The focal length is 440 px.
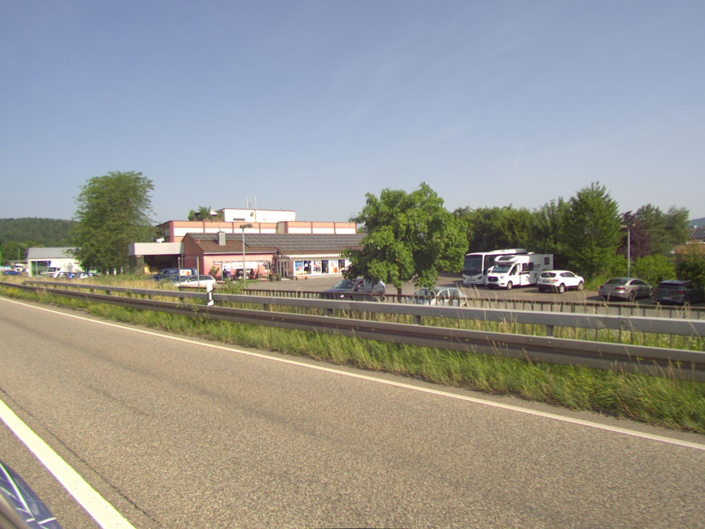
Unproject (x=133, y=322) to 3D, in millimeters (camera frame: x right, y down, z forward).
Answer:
(-6353, 1637, 12885)

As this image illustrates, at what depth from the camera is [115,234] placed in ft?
216

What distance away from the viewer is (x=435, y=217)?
675 inches

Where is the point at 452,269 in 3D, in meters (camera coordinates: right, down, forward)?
(4.18, 0.19, 18.19)

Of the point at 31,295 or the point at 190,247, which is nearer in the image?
the point at 31,295

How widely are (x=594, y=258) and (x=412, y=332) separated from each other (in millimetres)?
25182

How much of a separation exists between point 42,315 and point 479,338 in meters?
15.4

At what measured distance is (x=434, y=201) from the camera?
17.7m

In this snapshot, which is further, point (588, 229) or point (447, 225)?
point (588, 229)

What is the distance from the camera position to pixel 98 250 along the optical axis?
66.2 metres

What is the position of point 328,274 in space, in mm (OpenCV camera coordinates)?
(-3055, 1326, 56988)

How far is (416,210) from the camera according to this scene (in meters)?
17.3

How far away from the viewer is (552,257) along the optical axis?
128 feet

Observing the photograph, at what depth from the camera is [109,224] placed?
210 feet

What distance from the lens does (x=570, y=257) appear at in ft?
135

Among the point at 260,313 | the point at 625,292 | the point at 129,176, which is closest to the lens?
the point at 260,313

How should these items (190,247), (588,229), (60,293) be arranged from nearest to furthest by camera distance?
(60,293)
(588,229)
(190,247)

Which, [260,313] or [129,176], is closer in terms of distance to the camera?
[260,313]

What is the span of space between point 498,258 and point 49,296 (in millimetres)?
31432

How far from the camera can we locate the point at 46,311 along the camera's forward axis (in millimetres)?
17318

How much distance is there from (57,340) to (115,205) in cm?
6845

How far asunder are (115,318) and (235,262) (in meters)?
39.9

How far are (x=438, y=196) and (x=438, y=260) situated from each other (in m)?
2.79
